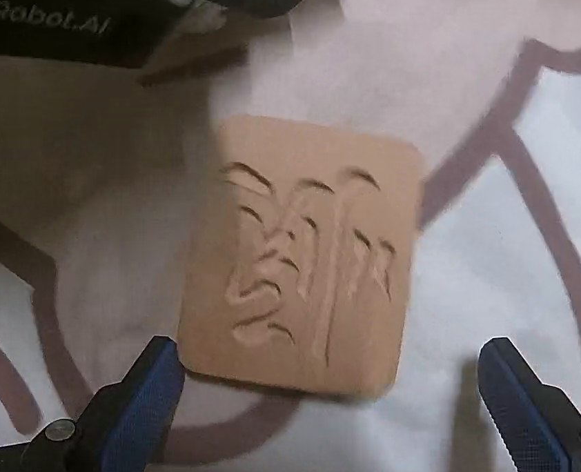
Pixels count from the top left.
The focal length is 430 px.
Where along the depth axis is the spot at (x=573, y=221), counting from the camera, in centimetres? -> It's about 12.0 cm away.
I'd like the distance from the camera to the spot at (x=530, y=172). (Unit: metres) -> Depth: 0.123 m.
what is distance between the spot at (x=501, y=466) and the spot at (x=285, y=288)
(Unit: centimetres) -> Around 8.8 cm, point to point.
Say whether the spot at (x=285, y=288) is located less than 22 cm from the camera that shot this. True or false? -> True
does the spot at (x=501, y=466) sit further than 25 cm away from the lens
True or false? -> False
